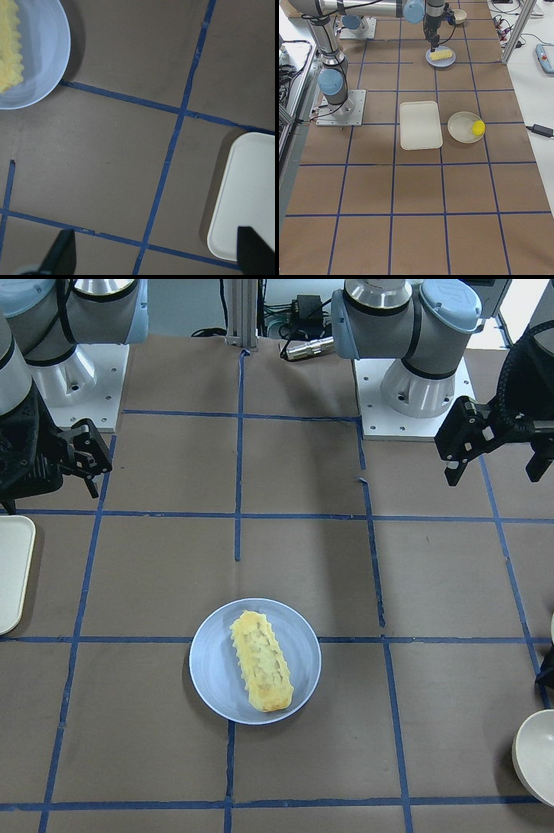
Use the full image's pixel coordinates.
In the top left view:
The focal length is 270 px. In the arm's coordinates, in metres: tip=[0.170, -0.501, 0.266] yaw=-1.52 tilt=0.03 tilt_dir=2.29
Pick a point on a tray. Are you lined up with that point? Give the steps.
Tray: pixel (271, 200)
Going straight down, the gripper lands at: (146, 151)
Error right in the picture: about 0.203 m
Error up in the picture: about -0.087 m
Picture right, in the arm's axes = (cos(yaw), sin(yaw)) = (cos(-1.52), sin(-1.52)) = (0.051, -0.999)
Picture up, in the arm's axes = (-sin(yaw), cos(yaw)) = (0.999, 0.051)
Move = error right * picture right + error up * picture up = 0.203 * (0.051, -0.999) + (-0.087) * (0.999, 0.051) = (-0.077, -0.207) m
Target = tip + move = (0.170, -0.501) + (-0.077, -0.207) = (0.093, -0.708) m
Length of the move = sqrt((-0.077)^2 + (-0.207)^2) = 0.221 m
Lined up (within 0.02 m)? 0.221 >= 0.02, so no
